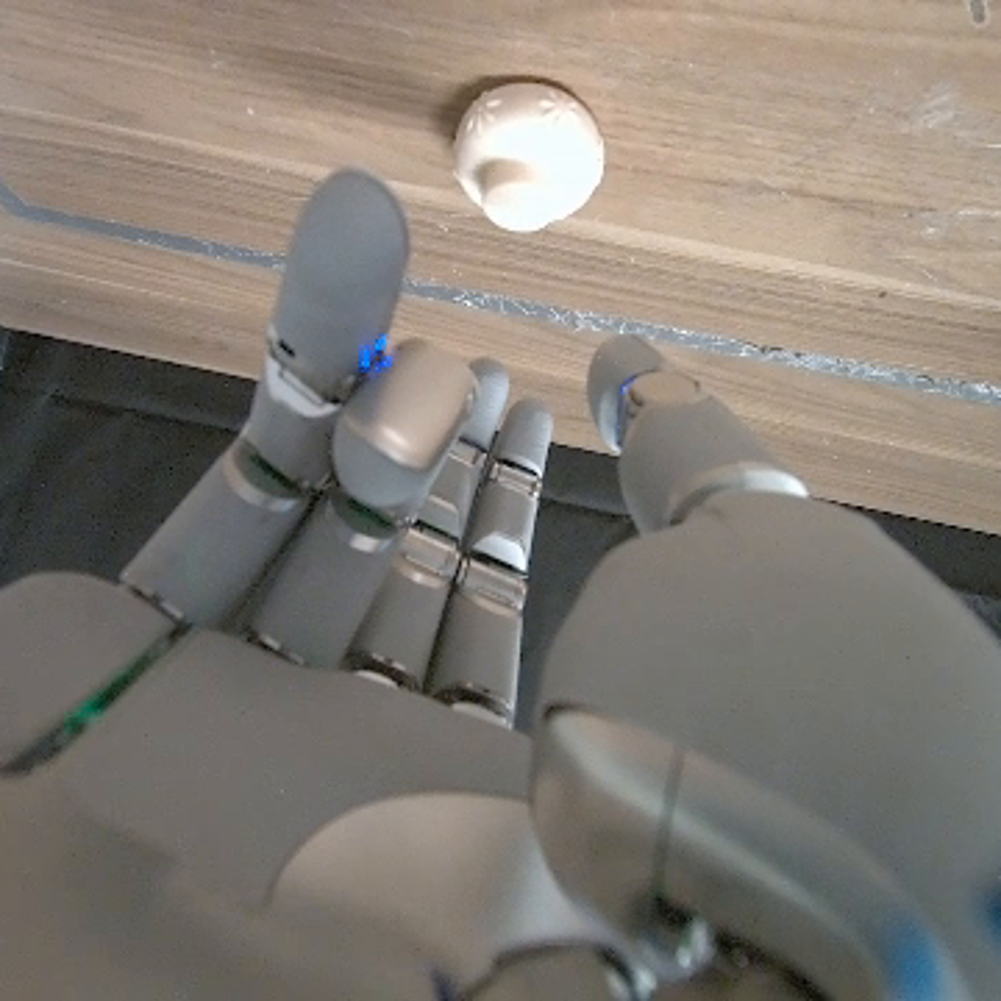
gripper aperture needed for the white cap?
4.6 cm
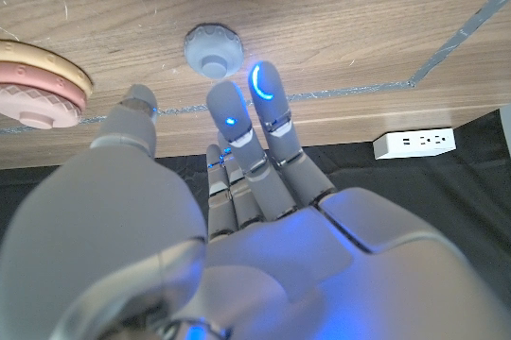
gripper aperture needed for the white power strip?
5.7 cm
